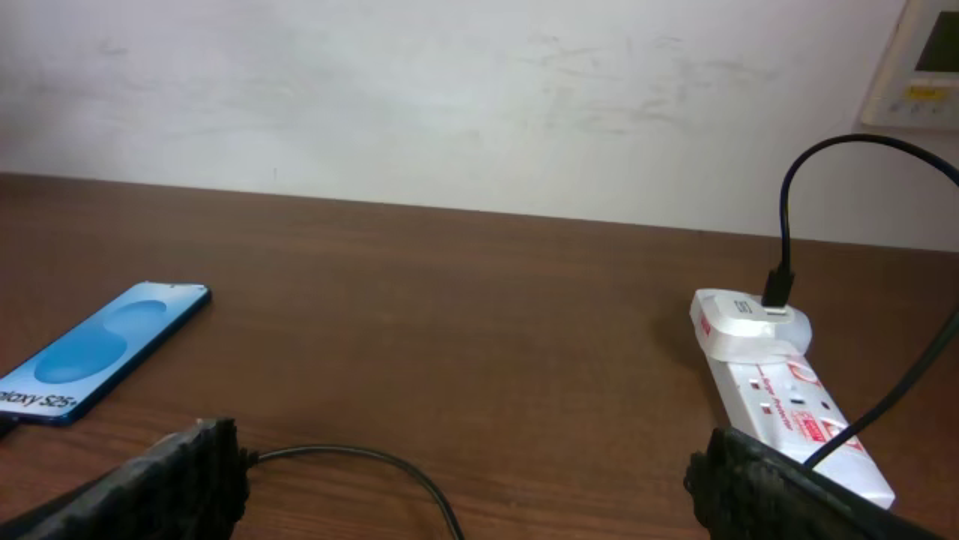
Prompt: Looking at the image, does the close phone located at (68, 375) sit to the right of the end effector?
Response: No

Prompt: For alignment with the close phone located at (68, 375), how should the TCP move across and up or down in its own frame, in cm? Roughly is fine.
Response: left: 28, then down: 13

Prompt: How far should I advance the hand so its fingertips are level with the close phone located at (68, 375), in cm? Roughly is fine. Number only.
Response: 20

